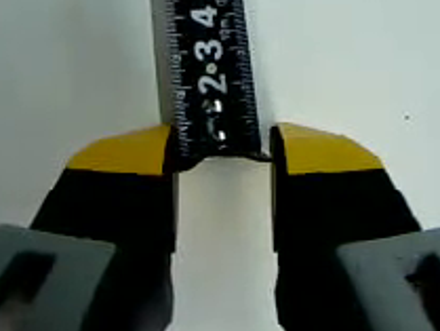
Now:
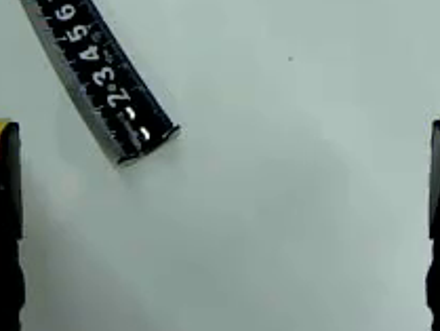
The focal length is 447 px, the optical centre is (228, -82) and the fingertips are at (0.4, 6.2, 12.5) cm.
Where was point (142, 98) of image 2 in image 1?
[239, 97]
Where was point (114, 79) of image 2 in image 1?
[219, 59]
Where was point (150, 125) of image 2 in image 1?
[233, 130]
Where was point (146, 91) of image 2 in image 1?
[248, 90]
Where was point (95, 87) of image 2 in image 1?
[192, 59]
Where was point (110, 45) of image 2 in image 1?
[233, 16]
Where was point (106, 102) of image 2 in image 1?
[195, 78]
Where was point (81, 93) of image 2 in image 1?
[169, 55]
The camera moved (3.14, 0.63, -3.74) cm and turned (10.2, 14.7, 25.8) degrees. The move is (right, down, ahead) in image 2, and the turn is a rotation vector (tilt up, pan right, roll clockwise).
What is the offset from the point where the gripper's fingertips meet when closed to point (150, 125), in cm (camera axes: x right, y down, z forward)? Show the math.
Match in image 1: (233, 130)
Lens distortion: noticeable, but triangulation still works here
Corrected for the turn = (233, 130) rotated by (-10.2, -14.7, -25.8) degrees = (237, 236)
Shift in y = 236 - 125 = 111 px
Pixels from centre = 236 - (-82) = 318 px
Depth = (focal length * move down - pixels from centre * move ahead) / shift = (447 * 0.63 - 318 * (-3.74)) / 111 = (281.61 - (-1189.32)) / 111 = 1470.93 / 111 = 13.3 cm
Right of the camera ~ -2.5 cm
Down from the camera ~ 6.8 cm
From the fingertips = (right, down, depth) - fingertips = (-2.5, 6.8, 13.3) - (0.4, 6.2, 12.5) = (-2.9, 0.6, 0.8) cm
Between the fingers? maybe
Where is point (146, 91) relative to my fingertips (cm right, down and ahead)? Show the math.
Match in image 1: (248, 90)
Lens distortion: noticeable, but triangulation still works here
Corrected for the turn = (248, 90) rotated by (-10.2, -14.7, -25.8) degrees = (232, 184)
Shift in y = 184 - 91 = 93 px
Pixels from centre = 184 - (-82) = 266 px
Depth = (focal length * move down - pixels from centre * move ahead) / shift = (447 * 0.63 - 266 * (-3.74)) / 93 = (281.61 - (-994.84)) / 93 = 1276.45 / 93 = 13.7 cm
Right of the camera ~ -2.7 cm
Down from the camera ~ 5.7 cm
From the fingertips = (right, down, depth) - fingertips = (-2.7, 5.7, 13.7) - (0.4, 6.2, 12.5) = (-3.1, -0.5, 1.2) cm
Between the fingers? maybe
